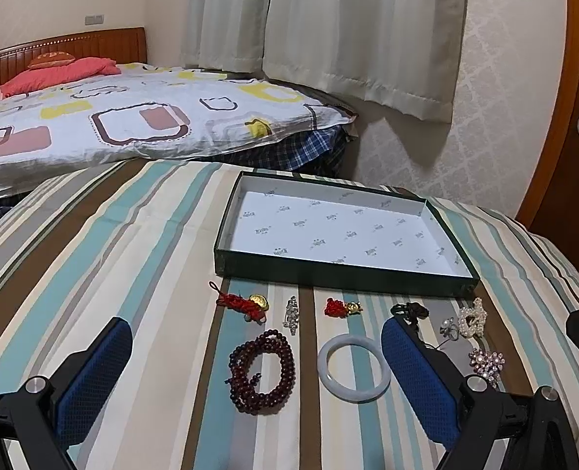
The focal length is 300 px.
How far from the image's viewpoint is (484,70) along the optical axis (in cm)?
71.9

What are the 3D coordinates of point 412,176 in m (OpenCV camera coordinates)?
(0.466, -0.217, 1.059)

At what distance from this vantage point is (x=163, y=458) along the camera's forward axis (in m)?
0.154

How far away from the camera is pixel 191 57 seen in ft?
5.020

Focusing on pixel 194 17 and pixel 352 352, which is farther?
pixel 194 17

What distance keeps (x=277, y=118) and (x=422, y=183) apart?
57.7 centimetres

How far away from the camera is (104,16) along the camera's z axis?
5.600 feet

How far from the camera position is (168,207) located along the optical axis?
1.374 ft

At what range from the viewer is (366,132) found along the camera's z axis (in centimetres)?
112.3

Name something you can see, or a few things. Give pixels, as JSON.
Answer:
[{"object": "dark bead bracelet", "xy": [261, 372]}, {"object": "white bangle", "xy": [354, 368]}]

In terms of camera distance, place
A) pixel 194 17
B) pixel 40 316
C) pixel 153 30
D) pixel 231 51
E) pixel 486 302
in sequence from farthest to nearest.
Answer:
1. pixel 153 30
2. pixel 194 17
3. pixel 231 51
4. pixel 486 302
5. pixel 40 316

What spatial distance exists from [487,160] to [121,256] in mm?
1046

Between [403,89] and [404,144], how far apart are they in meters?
0.217

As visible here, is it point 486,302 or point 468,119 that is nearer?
point 486,302

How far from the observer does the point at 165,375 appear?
8.33 inches

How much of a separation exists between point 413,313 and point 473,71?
895mm

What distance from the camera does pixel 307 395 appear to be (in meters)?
0.221

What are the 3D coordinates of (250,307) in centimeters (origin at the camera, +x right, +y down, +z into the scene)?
(-3.7, 6.9, 28.2)
